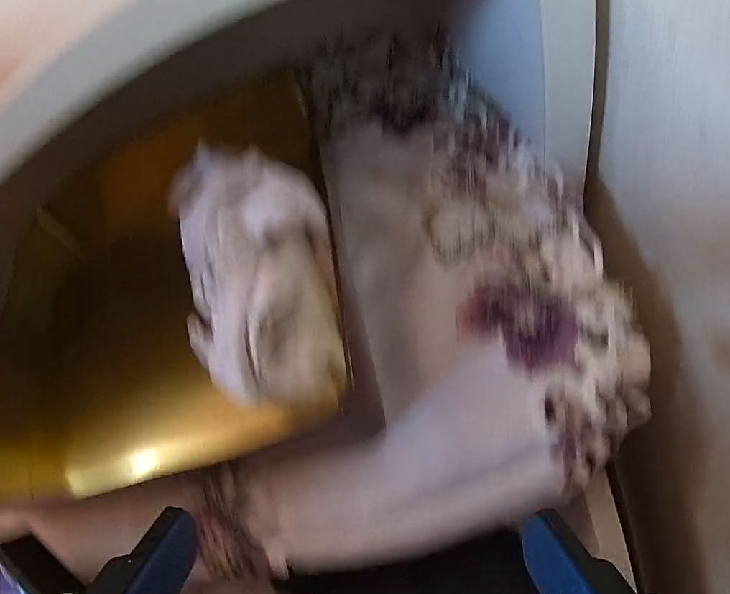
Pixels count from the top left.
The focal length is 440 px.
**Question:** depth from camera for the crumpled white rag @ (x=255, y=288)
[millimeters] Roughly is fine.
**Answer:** 180 mm

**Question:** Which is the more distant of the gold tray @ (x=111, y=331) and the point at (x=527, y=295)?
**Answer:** the gold tray @ (x=111, y=331)

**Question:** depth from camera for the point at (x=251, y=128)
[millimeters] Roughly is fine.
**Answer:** 338 mm

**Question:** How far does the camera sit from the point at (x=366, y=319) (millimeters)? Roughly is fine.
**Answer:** 250 mm

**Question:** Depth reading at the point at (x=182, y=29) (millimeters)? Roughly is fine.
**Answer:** 136 mm

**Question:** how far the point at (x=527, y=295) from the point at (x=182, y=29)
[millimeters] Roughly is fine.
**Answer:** 197 mm

